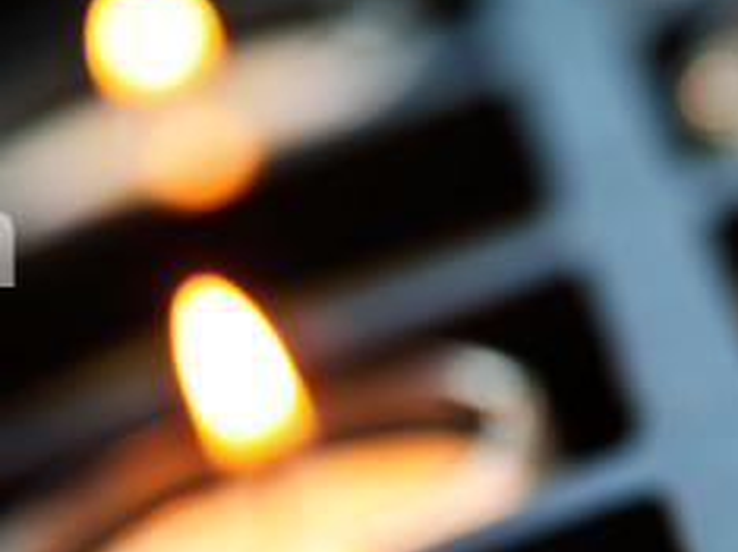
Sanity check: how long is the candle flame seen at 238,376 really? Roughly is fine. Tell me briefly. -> 18 mm, roughly.
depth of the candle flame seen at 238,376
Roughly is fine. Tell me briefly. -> Roughly 319 mm.
